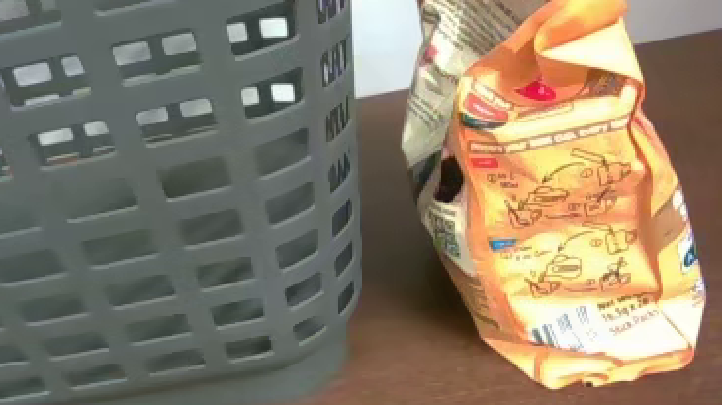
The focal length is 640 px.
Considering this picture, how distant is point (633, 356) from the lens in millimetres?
299

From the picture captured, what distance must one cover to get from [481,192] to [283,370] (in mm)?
124

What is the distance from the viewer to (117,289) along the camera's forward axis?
25.3 cm

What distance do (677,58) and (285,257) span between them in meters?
0.480

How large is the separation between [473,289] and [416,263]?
0.096 meters

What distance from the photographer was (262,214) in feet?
0.787

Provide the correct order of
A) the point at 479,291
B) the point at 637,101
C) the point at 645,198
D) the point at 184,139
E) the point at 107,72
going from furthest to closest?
the point at 479,291
the point at 645,198
the point at 637,101
the point at 184,139
the point at 107,72

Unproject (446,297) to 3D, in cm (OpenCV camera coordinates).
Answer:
(4.6, 5.3, 36.6)

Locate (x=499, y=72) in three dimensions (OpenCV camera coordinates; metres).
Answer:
(0.050, -0.048, 0.246)

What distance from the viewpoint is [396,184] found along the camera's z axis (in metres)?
0.475

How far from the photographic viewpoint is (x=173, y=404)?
303 mm

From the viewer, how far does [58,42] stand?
18.5 centimetres

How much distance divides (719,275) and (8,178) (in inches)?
13.65

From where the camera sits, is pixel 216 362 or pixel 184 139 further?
pixel 216 362

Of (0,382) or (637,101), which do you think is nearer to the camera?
(637,101)

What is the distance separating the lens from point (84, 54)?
18.9cm

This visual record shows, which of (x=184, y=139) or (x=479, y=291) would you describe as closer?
(x=184, y=139)

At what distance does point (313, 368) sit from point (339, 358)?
0.019 meters

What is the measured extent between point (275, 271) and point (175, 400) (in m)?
0.099

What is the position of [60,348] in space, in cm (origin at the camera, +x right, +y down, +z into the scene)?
(-13.1, 6.4, 26.6)

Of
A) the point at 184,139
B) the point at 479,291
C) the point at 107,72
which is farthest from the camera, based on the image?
the point at 479,291

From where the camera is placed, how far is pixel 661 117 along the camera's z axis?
512 mm

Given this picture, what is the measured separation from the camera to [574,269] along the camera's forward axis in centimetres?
28.2
